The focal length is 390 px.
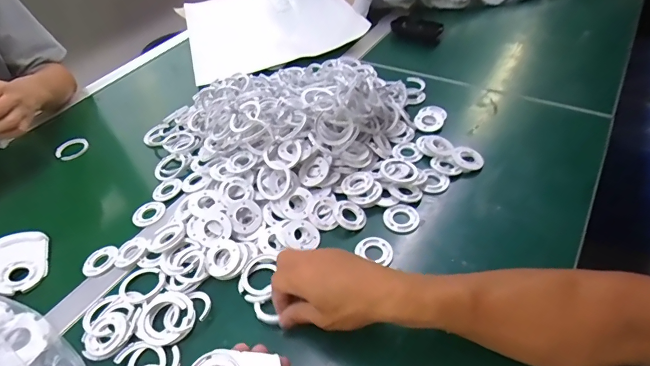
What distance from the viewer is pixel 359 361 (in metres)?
0.38

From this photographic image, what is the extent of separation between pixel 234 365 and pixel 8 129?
1.620 feet

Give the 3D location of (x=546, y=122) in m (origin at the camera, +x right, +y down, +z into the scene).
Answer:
(0.364, -0.100, 0.642)

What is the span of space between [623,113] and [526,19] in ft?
1.68

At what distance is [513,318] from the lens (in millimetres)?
331

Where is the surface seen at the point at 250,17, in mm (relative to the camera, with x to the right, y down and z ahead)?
(-199, -441, 1041)

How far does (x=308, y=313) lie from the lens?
37.6 centimetres

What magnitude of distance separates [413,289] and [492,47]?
852mm

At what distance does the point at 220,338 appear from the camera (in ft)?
1.35

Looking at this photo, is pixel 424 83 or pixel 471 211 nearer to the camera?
pixel 471 211

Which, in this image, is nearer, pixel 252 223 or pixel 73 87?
pixel 252 223

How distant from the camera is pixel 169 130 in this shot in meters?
0.68

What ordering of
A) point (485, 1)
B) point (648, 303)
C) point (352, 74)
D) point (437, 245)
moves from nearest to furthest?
point (648, 303)
point (437, 245)
point (352, 74)
point (485, 1)

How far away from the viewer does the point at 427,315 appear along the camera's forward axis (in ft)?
1.09

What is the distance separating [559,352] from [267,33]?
95.8 cm

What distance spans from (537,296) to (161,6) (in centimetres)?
244.9

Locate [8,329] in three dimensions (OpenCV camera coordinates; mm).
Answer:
(-327, 151, 402)

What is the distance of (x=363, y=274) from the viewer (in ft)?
1.13

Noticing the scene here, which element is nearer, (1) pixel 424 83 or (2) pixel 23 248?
(2) pixel 23 248

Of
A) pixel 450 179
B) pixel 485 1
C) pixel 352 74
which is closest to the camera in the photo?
pixel 450 179

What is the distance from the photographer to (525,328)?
332mm

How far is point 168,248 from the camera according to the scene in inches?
18.95

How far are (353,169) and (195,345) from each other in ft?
0.96
